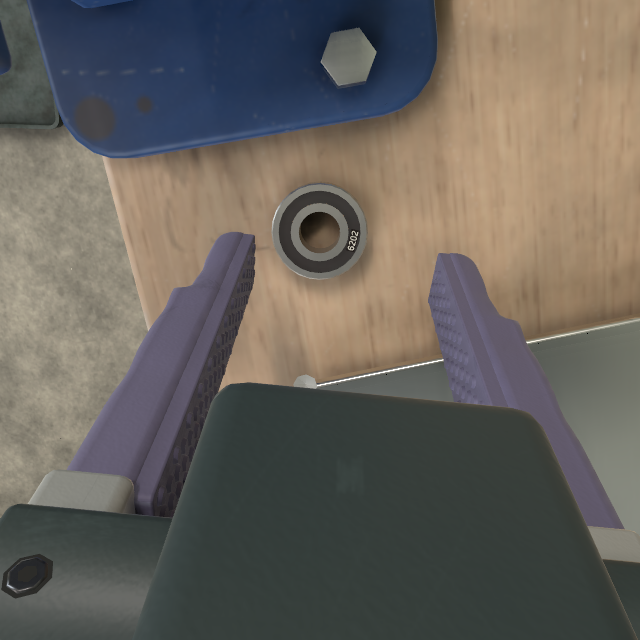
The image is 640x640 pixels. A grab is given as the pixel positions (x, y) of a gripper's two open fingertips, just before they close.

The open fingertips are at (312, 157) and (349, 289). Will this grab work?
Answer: Yes

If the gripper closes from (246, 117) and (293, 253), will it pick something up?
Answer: No

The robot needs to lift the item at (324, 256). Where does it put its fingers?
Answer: [[243, 216], [395, 241]]

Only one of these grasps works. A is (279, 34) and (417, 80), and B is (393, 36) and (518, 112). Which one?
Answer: A

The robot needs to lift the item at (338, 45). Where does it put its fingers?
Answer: [[287, 52], [409, 68]]

